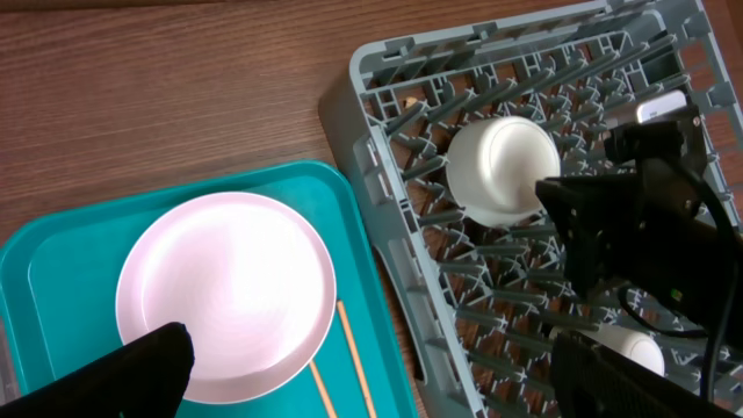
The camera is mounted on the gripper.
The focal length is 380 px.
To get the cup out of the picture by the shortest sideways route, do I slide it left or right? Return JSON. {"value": "right"}
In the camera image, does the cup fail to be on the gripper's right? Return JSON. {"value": "no"}
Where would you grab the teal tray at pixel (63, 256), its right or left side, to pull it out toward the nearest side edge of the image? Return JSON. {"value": "left"}
